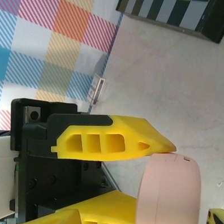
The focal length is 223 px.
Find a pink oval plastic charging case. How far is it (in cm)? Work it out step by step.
Pixel: (168, 201)
Opposite edges: (137, 198), (199, 203)
Apparent size = √((199 - 137)² + (203 - 198)²) = 62 px
Actual size ≈ 2.7 cm
Depth = focal length · actual size / apparent size = 223 · 2.7 / 62 = 9.7 cm
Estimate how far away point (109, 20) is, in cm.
67.8
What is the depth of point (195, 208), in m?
0.096
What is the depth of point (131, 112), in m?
0.511
